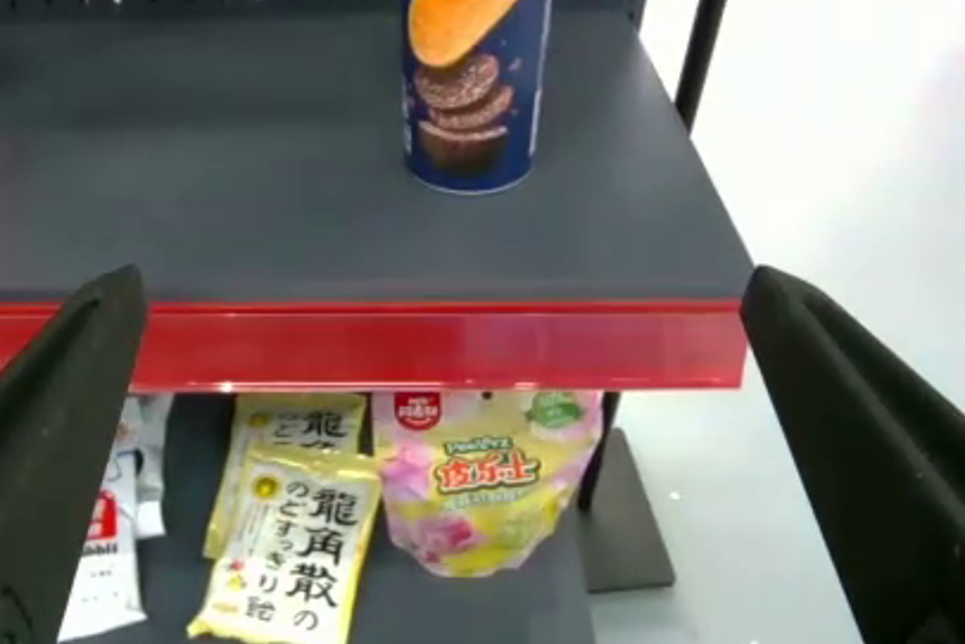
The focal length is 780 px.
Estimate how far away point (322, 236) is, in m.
0.363
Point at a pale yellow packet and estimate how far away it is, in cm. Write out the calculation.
Pixel: (284, 581)
Edge pixels: (230, 535), (363, 565)
Span in pixels = √((363 − 230)² + (565 − 535)²) = 136 px
True span ≈ 12.2 cm
Distance from the camera = focal length × true span / span in pixels = 780 × 12.2 / 136 = 70.0 cm
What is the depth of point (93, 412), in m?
0.103
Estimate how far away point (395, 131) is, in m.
0.433
